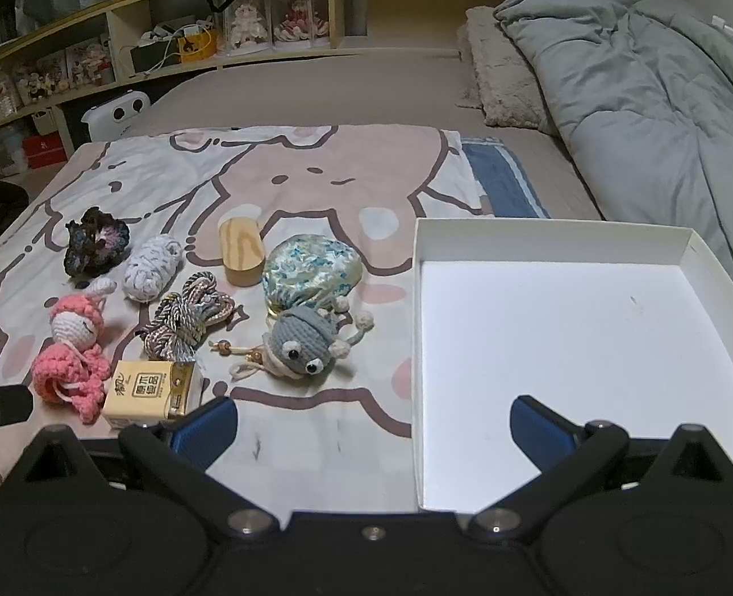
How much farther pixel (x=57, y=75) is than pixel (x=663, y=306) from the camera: 756 mm.
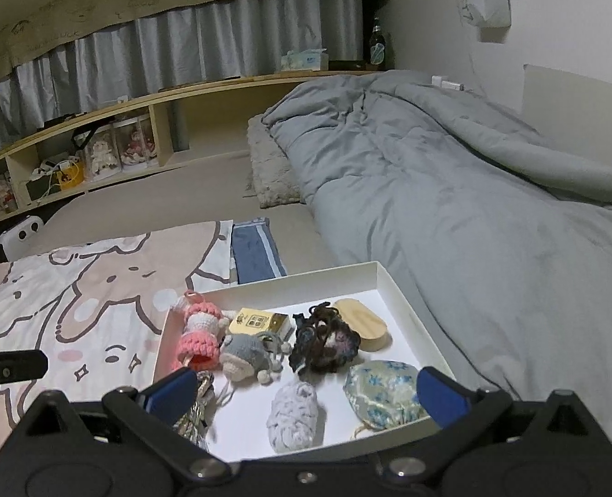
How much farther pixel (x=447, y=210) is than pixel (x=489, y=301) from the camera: 148 mm.
